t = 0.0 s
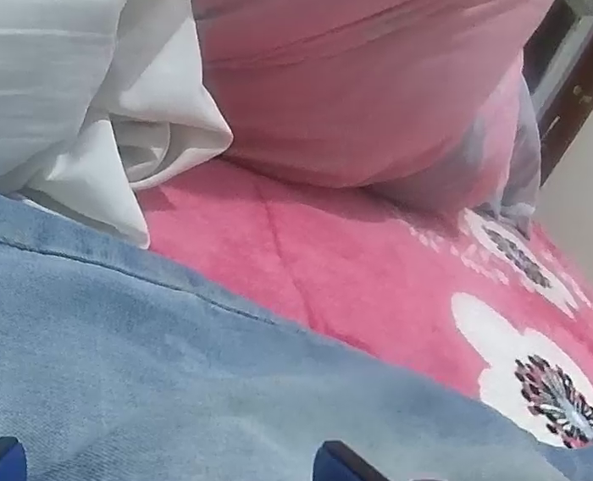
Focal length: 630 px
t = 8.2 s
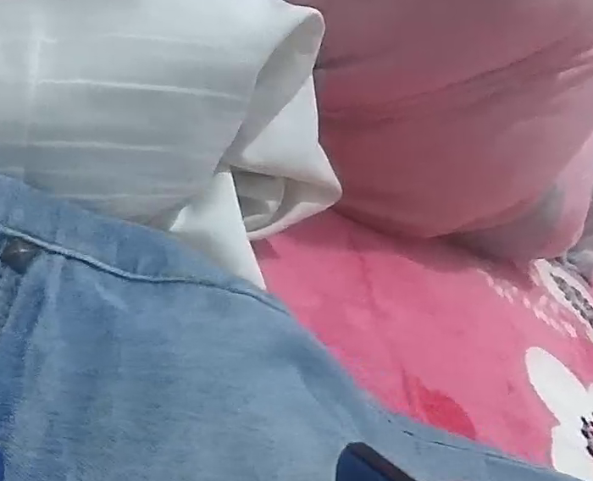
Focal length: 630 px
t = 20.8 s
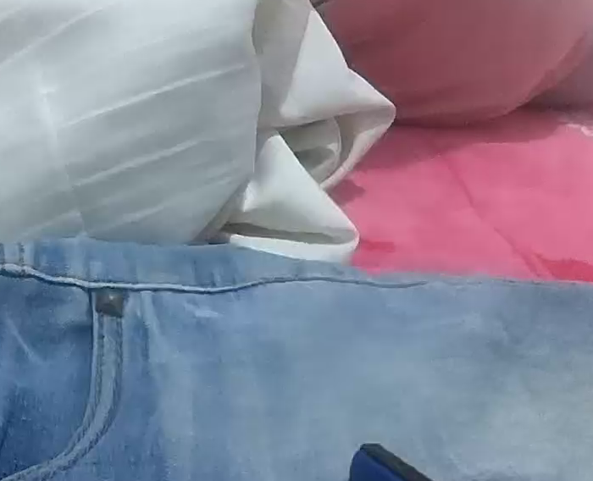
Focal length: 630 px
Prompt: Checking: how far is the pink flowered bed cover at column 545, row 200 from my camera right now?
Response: Roughly 37.1 cm

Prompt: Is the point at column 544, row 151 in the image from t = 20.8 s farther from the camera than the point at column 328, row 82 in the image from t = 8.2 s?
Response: Yes

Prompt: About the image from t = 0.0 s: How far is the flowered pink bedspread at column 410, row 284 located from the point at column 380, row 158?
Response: Roughly 10.2 cm

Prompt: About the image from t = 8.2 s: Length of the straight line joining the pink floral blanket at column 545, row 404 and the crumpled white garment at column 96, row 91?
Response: Roughly 36.0 cm

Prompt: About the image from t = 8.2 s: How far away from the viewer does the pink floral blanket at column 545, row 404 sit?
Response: Roughly 41.5 cm

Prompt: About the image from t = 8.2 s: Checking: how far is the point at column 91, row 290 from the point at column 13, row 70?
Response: Roughly 8.3 cm

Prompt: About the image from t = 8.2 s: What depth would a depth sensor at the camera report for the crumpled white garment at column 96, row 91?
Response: Roughly 20.8 cm

